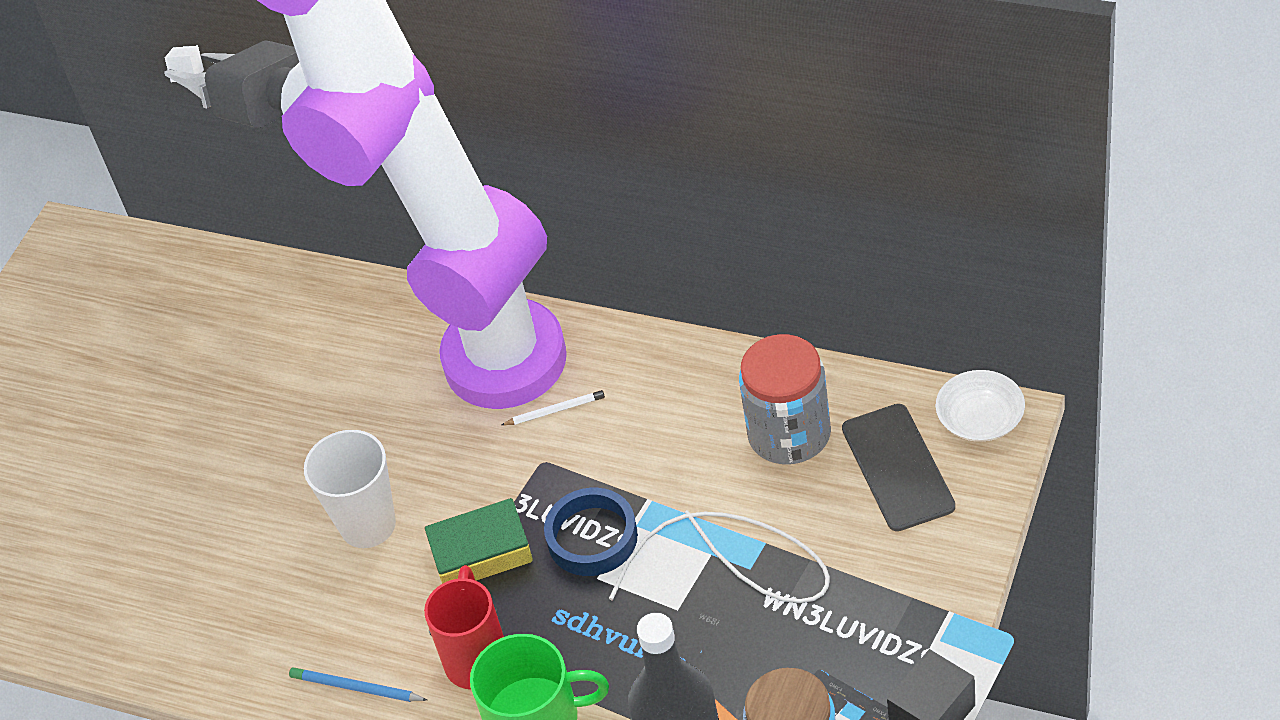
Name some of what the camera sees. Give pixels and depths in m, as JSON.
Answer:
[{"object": "pen", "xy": [354, 685], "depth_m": 2.318}]

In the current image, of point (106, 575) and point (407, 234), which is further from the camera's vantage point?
point (407, 234)

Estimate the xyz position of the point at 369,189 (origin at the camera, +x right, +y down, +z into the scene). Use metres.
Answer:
(-0.324, -0.204, 2.802)

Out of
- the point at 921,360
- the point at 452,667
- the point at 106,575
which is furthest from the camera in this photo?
the point at 921,360

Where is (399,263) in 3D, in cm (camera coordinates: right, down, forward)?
(-29.8, -12.0, 290.0)

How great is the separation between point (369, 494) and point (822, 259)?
594mm

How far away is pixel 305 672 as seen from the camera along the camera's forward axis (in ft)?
7.659

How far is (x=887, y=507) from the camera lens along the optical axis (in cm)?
237.3

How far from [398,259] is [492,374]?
42.7 centimetres

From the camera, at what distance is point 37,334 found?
2.688m

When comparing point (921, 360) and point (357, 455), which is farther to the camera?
point (921, 360)

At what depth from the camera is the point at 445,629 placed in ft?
7.593

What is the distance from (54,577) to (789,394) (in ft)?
2.626

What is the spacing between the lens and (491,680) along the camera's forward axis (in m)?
2.273

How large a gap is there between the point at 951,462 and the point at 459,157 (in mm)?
593

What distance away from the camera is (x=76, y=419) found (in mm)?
2599

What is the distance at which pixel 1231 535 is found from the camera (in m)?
3.345

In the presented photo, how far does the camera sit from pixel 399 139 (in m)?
2.272
